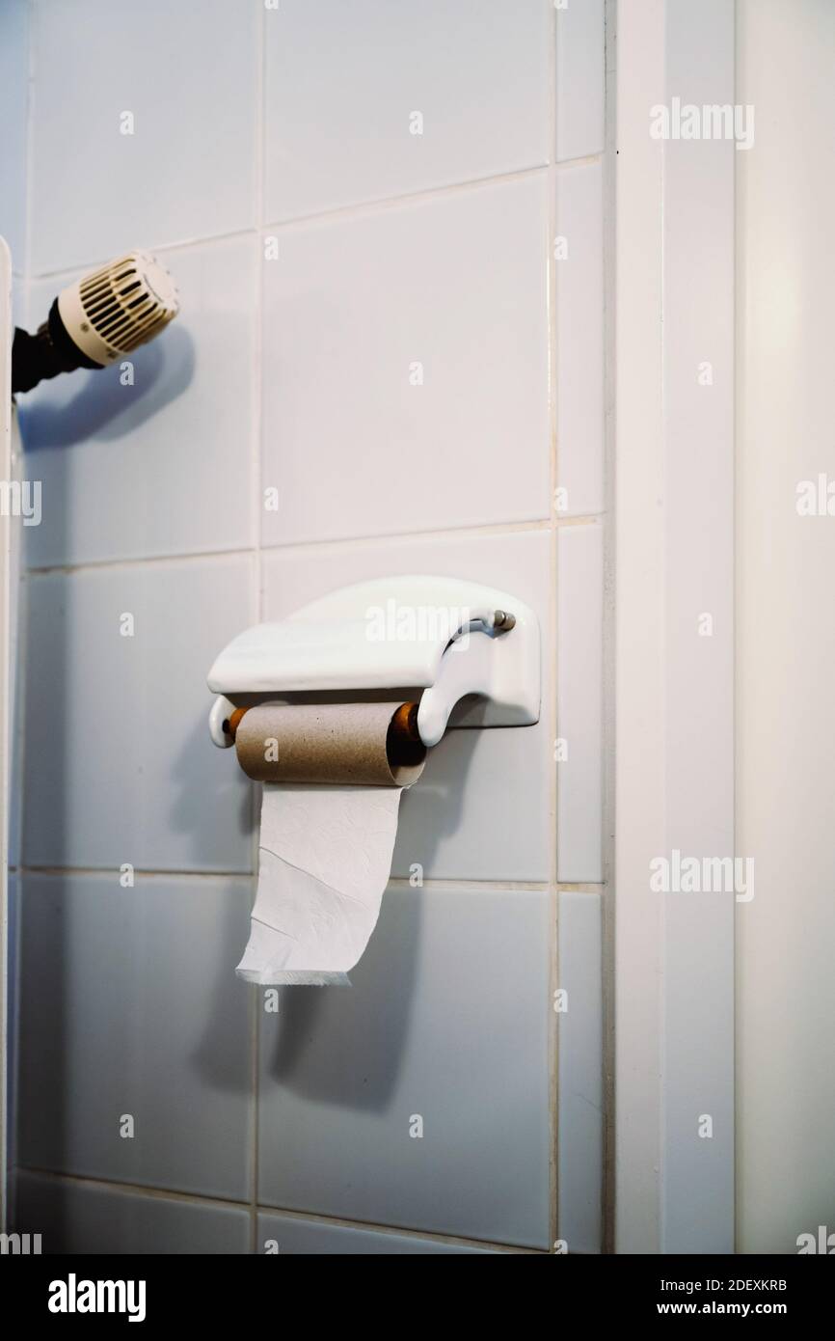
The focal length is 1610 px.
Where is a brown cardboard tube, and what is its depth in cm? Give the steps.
Location: (332, 743)
Edges: (234, 740), (425, 747)
Size in pixels = √((425 − 234)² + (747 − 740)²) = 191 px
Actual size ≈ 9.7 cm
Depth = focal length × actual size / size in pixels = 1610 × 9.7 / 191 = 81.8 cm
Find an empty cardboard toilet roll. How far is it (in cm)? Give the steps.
Location: (323, 832)
Edges: (299, 982), (344, 705)
Size in pixels = √((344 − 299)² + (982 − 705)²) = 281 px
Actual size ≈ 14.5 cm
Depth = focal length × actual size / size in pixels = 1610 × 14.5 / 281 = 83.1 cm
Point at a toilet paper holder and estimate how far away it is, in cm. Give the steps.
Location: (392, 653)
Edges: (213, 664), (538, 648)
Size in pixels = √((538 − 213)² + (664 − 648)²) = 325 px
Actual size ≈ 17.2 cm
Depth = focal length × actual size / size in pixels = 1610 × 17.2 / 325 = 85.2 cm
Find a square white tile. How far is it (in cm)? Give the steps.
Location: (408, 368)
Edges: (349, 533), (474, 188)
Size in pixels = √((474 − 349)² + (533 − 188)²) = 367 px
Actual size ≈ 21.5 cm
Depth = focal length × actual size / size in pixels = 1610 × 21.5 / 367 = 94.3 cm
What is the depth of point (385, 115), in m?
0.952
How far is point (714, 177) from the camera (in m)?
0.885
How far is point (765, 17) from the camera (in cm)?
92.0
